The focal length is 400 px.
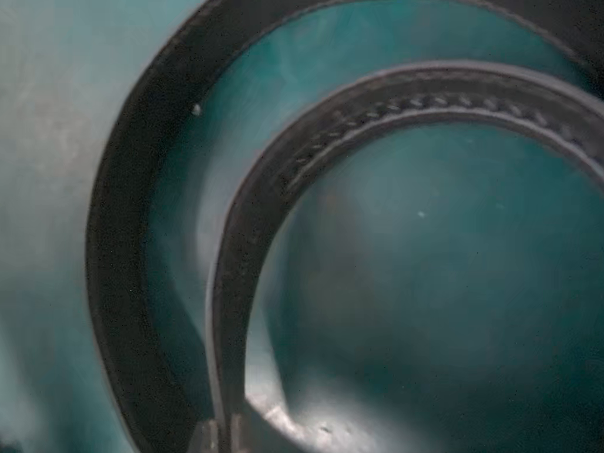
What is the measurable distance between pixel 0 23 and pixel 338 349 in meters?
0.229

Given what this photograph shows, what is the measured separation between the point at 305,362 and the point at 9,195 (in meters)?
0.164

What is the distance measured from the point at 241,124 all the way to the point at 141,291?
0.245ft

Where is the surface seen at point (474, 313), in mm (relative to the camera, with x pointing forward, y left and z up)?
(135, -49, -24)

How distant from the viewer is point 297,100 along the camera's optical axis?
0.145 m

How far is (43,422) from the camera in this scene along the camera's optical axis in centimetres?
16.2

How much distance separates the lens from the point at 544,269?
0.429 ft

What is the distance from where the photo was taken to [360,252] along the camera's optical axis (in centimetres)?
14.0

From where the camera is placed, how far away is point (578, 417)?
12.9 cm

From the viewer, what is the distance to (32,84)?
0.175 meters

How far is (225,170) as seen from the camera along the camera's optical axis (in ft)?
0.492

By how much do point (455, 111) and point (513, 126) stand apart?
15 mm

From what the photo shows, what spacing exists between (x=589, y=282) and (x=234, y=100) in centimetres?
11.9

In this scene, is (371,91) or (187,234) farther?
(187,234)

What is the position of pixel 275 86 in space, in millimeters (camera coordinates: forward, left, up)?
(147, 11, 48)

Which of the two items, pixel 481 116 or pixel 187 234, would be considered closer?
pixel 481 116

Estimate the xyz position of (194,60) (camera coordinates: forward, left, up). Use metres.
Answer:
(0.142, 0.041, 0.058)

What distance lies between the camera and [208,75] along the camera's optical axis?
0.150 metres

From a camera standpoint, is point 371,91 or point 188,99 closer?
point 371,91

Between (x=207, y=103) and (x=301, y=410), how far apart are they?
112mm

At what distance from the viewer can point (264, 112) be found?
148 mm
